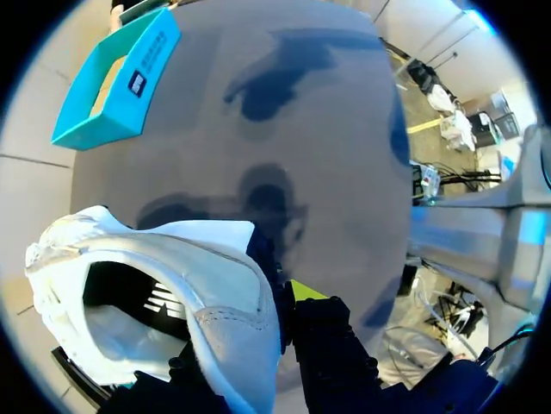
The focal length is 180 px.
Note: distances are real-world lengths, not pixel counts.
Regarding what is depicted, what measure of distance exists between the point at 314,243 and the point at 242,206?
15.2 centimetres

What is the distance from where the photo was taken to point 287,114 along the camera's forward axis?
325 millimetres

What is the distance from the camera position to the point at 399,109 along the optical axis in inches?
13.29

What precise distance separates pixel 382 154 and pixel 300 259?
0.288 m

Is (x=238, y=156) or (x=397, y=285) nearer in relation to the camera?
(x=238, y=156)

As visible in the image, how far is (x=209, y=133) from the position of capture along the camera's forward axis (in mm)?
318

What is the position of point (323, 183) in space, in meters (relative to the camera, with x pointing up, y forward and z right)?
(0.053, 0.334, 0.093)

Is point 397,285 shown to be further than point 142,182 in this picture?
Yes

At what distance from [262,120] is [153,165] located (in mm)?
243

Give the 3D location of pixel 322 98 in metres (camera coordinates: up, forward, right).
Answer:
(0.240, 0.327, 0.103)

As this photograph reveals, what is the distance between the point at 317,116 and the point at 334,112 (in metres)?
0.043

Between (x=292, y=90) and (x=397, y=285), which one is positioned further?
(x=397, y=285)

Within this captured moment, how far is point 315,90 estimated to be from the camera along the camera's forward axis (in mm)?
326

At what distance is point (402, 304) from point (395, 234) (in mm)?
1458

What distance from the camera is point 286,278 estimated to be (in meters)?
0.336

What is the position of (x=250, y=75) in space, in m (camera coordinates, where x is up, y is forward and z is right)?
(0.297, 0.317, -0.053)

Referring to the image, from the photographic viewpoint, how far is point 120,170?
30.7 cm

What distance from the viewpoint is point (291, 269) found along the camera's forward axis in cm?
33.7

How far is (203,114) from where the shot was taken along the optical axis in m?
0.316

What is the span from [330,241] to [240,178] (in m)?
0.207

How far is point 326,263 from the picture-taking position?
1.119 feet
